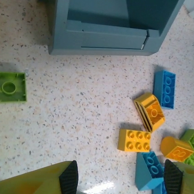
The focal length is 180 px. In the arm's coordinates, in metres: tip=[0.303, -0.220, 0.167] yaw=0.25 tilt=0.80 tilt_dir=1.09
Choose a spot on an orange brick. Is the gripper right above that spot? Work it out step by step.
Orange brick: at (133, 140)
Spot straight below the gripper: (50, 142)
Gap right in the image ≈ 0.114 m
Gap up in the image ≈ -0.001 m
Image right, in the arm's axes = (cos(yaw), sin(yaw)) = (cos(0.25), sin(0.25)) = (0.969, 0.247)
Image up, in the arm's axes = (-sin(yaw), cos(yaw)) = (-0.247, 0.969)
Move = gap right × image right + gap up × image up = 0.114 × (0.969, 0.247) + (-0.001) × (-0.247, 0.969) = (0.111, 0.027) m
Goal = tip + move = (0.303, -0.220) + (0.111, 0.027) = (0.414, -0.193) m
Length of the move = √(0.111² + 0.027²) = 0.114 m
Lined up (within 0.02 m)? 0.114 ≥ 0.02, so no
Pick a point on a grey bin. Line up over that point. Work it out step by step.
Grey bin: at (105, 38)
Spot straight below the gripper: (50, 142)
Gap right in the image ≈ 0.044 m
Gap up in the image ≈ 0.122 m
Image right, in the arm's axes = (cos(yaw), sin(yaw)) = (cos(0.25), sin(0.25)) = (0.969, 0.247)
Image up, in the arm's axes = (-sin(yaw), cos(yaw)) = (-0.247, 0.969)
Move = gap right × image right + gap up × image up = 0.044 × (0.969, 0.247) + 0.122 × (-0.247, 0.969) = (0.013, 0.129) m
Goal = tip + move = (0.303, -0.220) + (0.013, 0.129) = (0.316, -0.091) m
Length of the move = √(0.013² + 0.129²) = 0.130 m
Lined up before moving (within 0.02 m)? 0.130 ≥ 0.02, so no
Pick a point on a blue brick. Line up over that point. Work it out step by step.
Blue brick: at (165, 89)
Spot straight below the gripper: (50, 142)
Gap right in the image ≈ 0.178 m
Gap up in the image ≈ 0.082 m
Image right, in the arm's axes = (cos(yaw), sin(yaw)) = (cos(0.25), sin(0.25)) = (0.969, 0.247)
Image up, in the arm's axes = (-sin(yaw), cos(yaw)) = (-0.247, 0.969)
Move = gap right × image right + gap up × image up = 0.178 × (0.969, 0.247) + 0.082 × (-0.247, 0.969) = (0.152, 0.123) m
Goal = tip + move = (0.303, -0.220) + (0.152, 0.123) = (0.455, -0.097) m
Length of the move = √(0.152² + 0.123²) = 0.196 m
Lined up before moving (within 0.02 m)? 0.196 ≥ 0.02, so no
